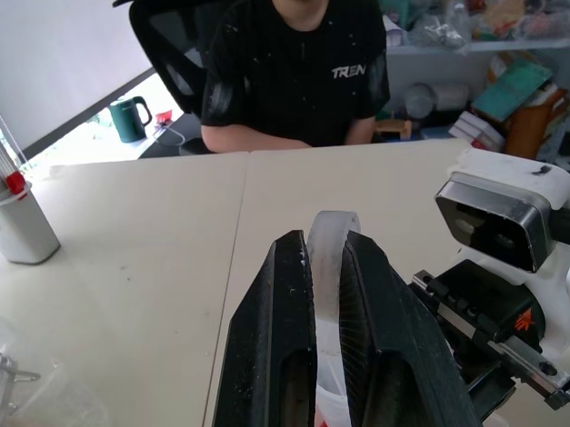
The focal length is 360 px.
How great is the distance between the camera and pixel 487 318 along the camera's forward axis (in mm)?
151

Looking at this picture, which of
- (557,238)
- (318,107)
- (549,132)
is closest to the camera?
(557,238)

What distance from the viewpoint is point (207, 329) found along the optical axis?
342 mm

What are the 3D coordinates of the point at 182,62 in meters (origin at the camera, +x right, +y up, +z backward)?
(-0.296, 0.437, -1.027)

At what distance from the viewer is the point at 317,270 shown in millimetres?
92

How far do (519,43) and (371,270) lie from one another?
1.540 meters

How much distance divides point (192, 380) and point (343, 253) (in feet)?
0.873

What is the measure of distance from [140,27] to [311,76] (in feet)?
1.605

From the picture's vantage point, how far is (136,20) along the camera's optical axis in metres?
0.921

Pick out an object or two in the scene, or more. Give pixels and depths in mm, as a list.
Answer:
- black shirt (297, 67): 803 mm

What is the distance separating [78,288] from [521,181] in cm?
42.4

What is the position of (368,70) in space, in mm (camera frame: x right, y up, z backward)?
(197, 337, -840)

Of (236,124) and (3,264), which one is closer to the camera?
(3,264)

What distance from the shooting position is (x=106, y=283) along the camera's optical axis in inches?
15.78

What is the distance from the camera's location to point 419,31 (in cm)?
127.8

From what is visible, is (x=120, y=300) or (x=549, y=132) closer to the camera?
(x=120, y=300)

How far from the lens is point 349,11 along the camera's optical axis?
2.563 ft

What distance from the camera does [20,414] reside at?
27.0 cm
